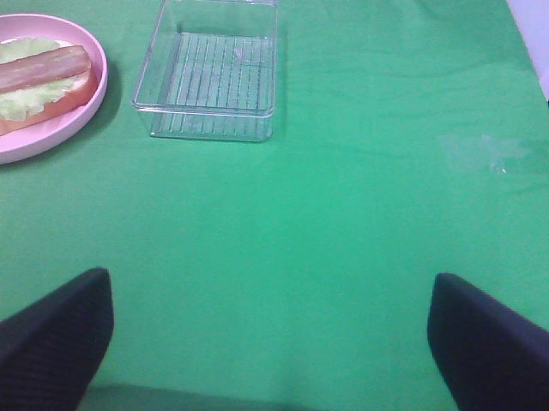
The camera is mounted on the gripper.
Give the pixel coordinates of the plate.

<60, 128>

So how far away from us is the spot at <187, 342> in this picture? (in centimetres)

32.3

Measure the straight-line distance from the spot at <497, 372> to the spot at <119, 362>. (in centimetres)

28.6

